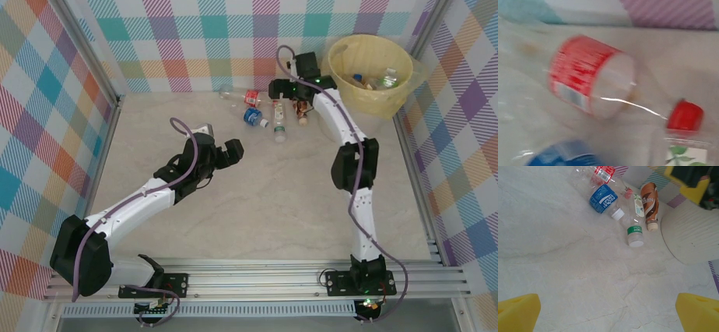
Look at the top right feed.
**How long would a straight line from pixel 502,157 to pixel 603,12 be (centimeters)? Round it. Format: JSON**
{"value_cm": 18}

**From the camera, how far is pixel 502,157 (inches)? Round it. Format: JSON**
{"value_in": 13}

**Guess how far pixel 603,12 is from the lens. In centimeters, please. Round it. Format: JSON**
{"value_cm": 32}

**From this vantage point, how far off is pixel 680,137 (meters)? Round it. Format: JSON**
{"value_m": 0.20}

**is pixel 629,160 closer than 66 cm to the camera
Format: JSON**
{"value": true}

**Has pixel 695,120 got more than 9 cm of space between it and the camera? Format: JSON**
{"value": true}

